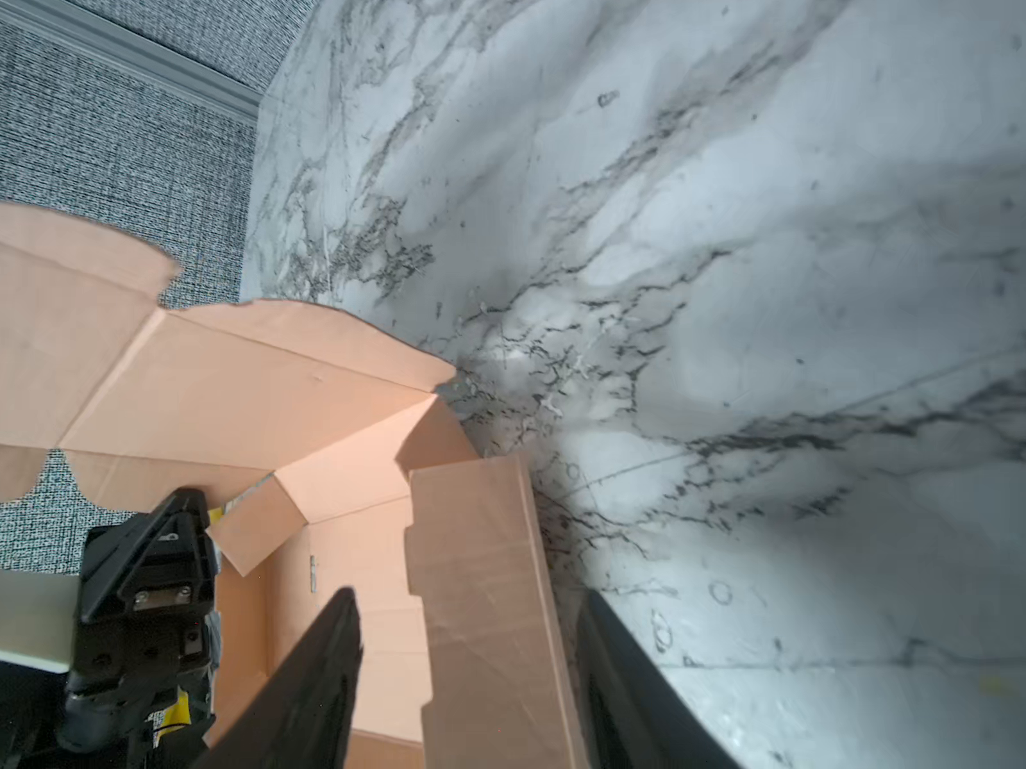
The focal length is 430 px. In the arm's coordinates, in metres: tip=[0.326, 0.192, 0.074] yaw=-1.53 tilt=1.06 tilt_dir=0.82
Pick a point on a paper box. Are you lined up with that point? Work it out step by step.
Paper box: pixel (215, 396)
Going straight down, the gripper lands at: (635, 576)
Error right in the image ≈ -0.107 m
Error up in the image ≈ 0.054 m
Image right, in the arm's axes = (cos(yaw), sin(yaw)) = (cos(-1.53), sin(-1.53)) = (0.041, -0.999)
Image up, in the arm's axes = (-sin(yaw), cos(yaw)) = (0.999, 0.041)
Move = error right * image right + error up * image up = -0.107 * (0.041, -0.999) + 0.054 * (0.999, 0.041) = (0.050, 0.109) m
New position = tip + move = (0.326, 0.192) + (0.050, 0.109) = (0.376, 0.301) m
Distance to move = sqrt(0.050^2 + 0.109^2) = 0.120 m
Lined up (within 0.02 m)? 0.120 >= 0.02, so no
